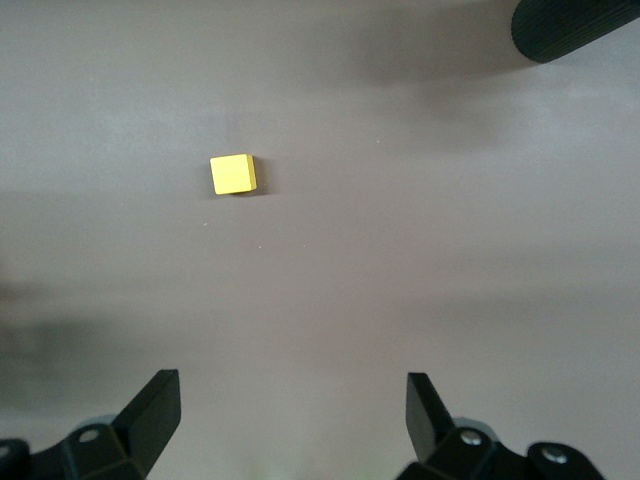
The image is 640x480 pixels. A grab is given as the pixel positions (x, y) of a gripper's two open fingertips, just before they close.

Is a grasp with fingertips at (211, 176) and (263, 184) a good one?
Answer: Yes

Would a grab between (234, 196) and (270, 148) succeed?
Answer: No

